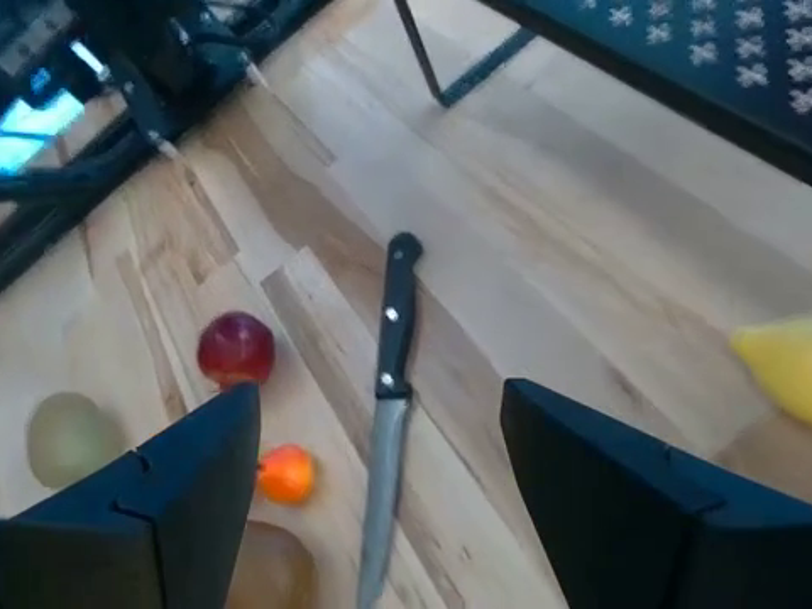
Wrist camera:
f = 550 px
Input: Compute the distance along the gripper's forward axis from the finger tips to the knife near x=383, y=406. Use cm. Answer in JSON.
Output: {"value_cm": 17}
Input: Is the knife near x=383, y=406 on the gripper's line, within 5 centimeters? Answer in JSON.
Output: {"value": false}
